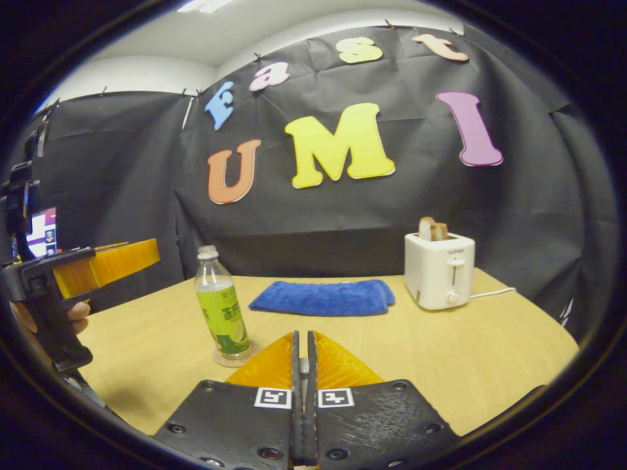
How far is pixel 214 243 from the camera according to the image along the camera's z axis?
0.896 metres

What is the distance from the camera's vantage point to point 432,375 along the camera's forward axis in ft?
0.613

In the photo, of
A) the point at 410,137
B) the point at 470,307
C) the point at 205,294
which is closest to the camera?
the point at 205,294

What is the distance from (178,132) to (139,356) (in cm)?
131.6

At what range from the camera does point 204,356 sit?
274 millimetres

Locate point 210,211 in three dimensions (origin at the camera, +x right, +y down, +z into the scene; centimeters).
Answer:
(-45.5, -13.1, 88.3)

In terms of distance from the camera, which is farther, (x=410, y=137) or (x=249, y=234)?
(x=249, y=234)

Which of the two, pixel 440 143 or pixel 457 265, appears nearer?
pixel 457 265

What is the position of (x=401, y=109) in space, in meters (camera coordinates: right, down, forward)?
(0.275, -0.444, 0.521)

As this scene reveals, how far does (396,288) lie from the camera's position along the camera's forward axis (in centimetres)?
51.8

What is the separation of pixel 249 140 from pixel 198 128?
467 mm

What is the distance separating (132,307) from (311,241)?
0.689 metres

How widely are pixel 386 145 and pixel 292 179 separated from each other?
1.098 feet

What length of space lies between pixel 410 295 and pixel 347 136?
0.552 m

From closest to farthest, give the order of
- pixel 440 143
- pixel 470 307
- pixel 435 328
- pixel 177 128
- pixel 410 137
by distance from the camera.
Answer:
1. pixel 435 328
2. pixel 470 307
3. pixel 440 143
4. pixel 410 137
5. pixel 177 128

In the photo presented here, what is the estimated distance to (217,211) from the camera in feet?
2.849

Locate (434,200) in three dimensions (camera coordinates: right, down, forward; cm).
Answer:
(32.8, -11.3, 51.8)

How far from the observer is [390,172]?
0.566m

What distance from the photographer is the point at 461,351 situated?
21.3cm

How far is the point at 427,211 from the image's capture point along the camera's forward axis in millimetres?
532

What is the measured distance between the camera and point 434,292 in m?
0.353

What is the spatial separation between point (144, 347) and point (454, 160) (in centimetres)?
89.9
